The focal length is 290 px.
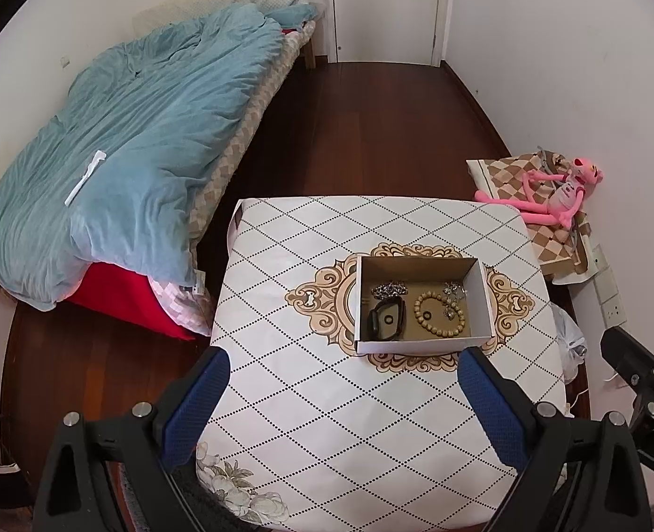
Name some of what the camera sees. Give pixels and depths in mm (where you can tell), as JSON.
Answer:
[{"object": "wooden bead bracelet", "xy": [439, 315]}, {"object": "pink plush toy", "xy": [556, 195], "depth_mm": 678}, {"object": "silver chain", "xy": [389, 289]}, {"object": "black band", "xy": [386, 320]}, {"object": "open cardboard box", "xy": [480, 299], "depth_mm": 353}, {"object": "small table", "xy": [339, 416], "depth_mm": 343}]

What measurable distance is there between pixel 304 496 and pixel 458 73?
232.0cm

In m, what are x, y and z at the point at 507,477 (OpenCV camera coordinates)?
(0.249, 0.300, 0.262)

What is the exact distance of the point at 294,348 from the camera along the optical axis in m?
0.397

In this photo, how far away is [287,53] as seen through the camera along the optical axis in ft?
3.484

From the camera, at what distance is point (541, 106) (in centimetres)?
77.0

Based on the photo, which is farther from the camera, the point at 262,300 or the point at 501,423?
the point at 262,300

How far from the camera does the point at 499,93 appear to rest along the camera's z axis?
1.094m

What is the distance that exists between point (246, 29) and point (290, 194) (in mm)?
860

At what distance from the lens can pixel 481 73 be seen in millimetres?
1232

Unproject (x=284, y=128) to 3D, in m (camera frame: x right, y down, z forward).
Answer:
(-0.234, -0.738, 1.418)

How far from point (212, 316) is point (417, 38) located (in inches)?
93.07

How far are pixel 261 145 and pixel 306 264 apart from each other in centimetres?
112.2

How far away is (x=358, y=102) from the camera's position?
1.528m

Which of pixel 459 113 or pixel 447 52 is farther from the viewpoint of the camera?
pixel 447 52

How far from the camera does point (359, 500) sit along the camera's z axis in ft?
0.919

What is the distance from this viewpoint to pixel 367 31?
1.653 m

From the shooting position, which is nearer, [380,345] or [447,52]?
[380,345]
